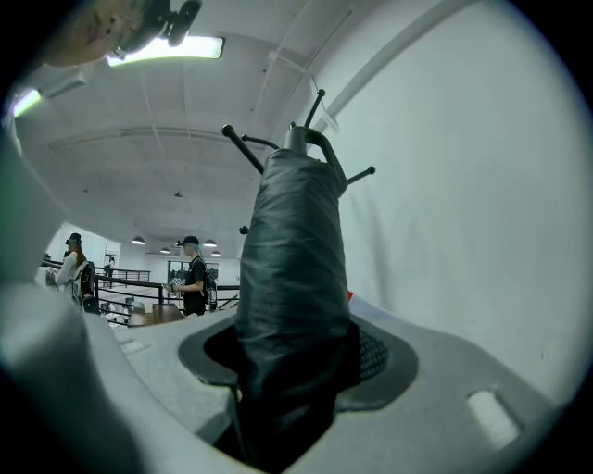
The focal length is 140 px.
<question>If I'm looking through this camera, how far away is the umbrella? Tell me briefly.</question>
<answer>That's 2.7 in.</answer>
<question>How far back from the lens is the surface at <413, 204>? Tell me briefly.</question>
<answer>About 13.5 in.</answer>
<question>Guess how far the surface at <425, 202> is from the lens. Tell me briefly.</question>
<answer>Roughly 12.1 in from the viewpoint.</answer>
